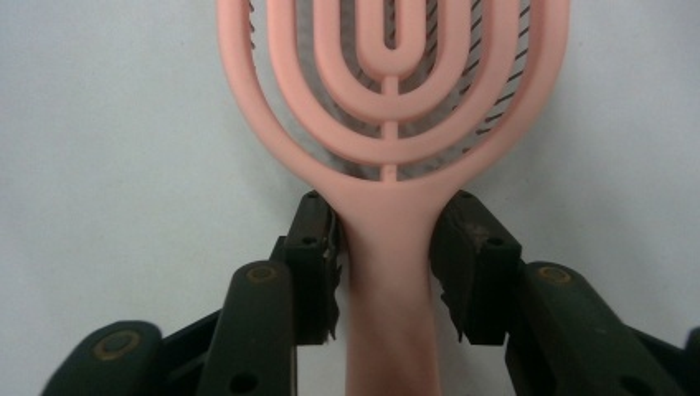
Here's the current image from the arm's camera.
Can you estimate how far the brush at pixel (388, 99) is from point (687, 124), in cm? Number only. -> 10.0
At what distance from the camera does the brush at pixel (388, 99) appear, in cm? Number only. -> 6.9
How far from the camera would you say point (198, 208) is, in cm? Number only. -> 10.9
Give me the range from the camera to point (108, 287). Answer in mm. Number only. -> 110
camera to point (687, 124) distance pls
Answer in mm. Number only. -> 106
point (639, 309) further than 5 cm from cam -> Yes
